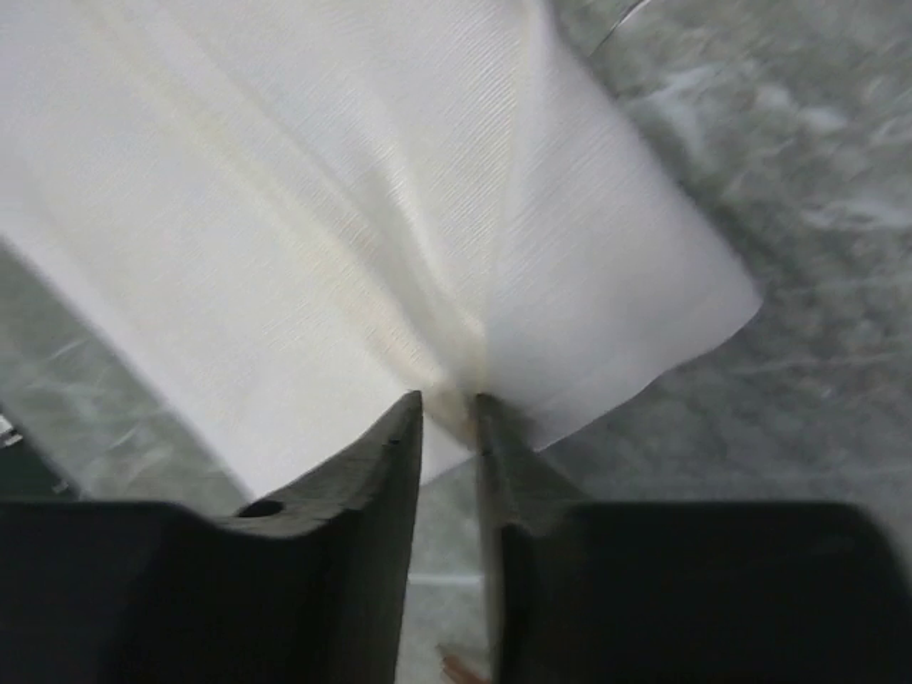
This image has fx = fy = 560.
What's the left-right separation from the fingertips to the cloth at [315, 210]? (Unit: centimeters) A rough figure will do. 4 cm to the left.
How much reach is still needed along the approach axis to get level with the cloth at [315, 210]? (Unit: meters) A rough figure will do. 0.05 m.
